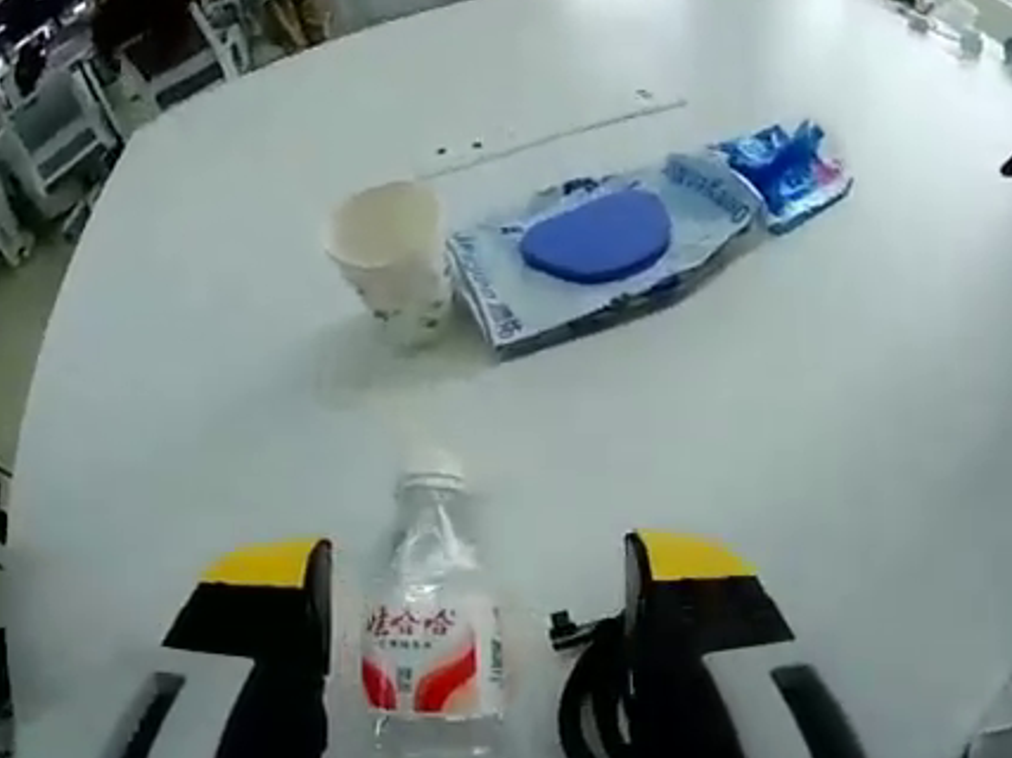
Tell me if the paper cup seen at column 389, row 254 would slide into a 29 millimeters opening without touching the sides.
Nope

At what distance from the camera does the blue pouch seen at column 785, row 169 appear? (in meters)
The blue pouch seen at column 785, row 169 sits 0.340 meters from the camera.

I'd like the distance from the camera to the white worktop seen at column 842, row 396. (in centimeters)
The camera is separated from the white worktop seen at column 842, row 396 by 22.9 centimeters.

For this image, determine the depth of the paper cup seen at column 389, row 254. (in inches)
The range from the camera to the paper cup seen at column 389, row 254 is 10.0 inches.

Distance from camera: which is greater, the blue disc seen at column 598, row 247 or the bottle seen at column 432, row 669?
Between the blue disc seen at column 598, row 247 and the bottle seen at column 432, row 669, the object deeper in the scene is the blue disc.

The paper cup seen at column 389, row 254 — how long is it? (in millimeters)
Measured along its longest side, the paper cup seen at column 389, row 254 is about 89 millimeters.

